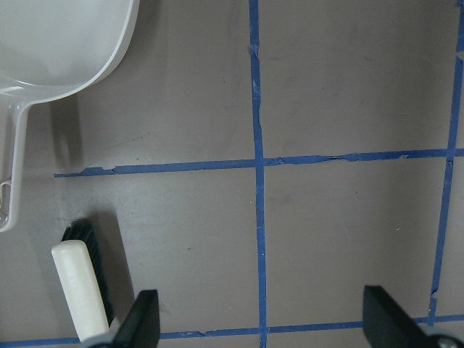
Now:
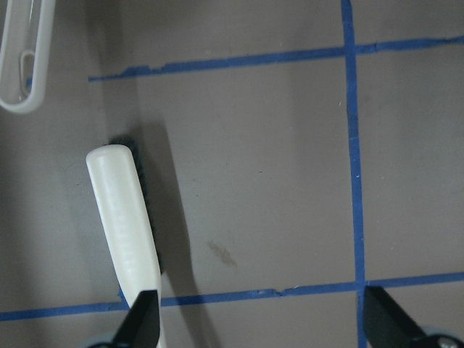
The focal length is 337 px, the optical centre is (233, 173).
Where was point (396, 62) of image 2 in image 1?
[294, 174]
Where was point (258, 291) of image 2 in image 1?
[186, 333]
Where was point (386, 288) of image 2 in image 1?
[282, 332]
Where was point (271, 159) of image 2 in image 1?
[198, 239]
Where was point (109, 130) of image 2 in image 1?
[71, 215]
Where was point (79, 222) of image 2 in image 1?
[48, 280]
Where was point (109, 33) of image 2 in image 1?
[71, 142]
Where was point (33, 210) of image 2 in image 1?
[11, 270]
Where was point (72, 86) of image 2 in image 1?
[41, 180]
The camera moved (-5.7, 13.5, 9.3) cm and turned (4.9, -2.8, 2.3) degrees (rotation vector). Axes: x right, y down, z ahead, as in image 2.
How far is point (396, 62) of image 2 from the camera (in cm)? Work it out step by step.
Same point in image 1: (294, 174)
Lens distortion: small
With the camera's turn undone = (294, 174) rotated by (-4.9, 2.8, -2.3) degrees = (312, 200)
Disparity in y = 200 - 62 = 138 px
Pixels from centre = 200 - 173 = 27 px
Depth = (focal length × move down - pixels from centre × move ahead) / disparity = (337 × 13.5 - 27 × 9.3) / 138 = (4549.5 - 251.1) / 138 = 4298.4 / 138 = 31.1 cm
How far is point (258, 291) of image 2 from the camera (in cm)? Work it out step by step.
Same point in image 1: (186, 333)
Lens distortion: small
With the camera's turn undone = (186, 333) rotated by (-4.9, 2.8, -2.3) degrees = (208, 370)
Disparity in y = 370 - 291 = 79 px
Pixels from centre = 370 - 173 = 197 px
Depth = (focal length × move down - pixels from centre × move ahead) / disparity = (337 × 13.5 - 197 × 9.3) / 79 = (4549.5 - 1832.1) / 79 = 2717.4 / 79 = 34.4 cm
